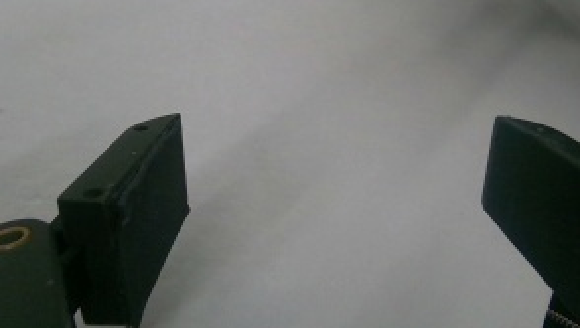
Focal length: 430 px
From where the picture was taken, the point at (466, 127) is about 21.4 cm away.
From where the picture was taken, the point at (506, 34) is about 26.9 cm away.
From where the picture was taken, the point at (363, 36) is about 21.1 cm away.
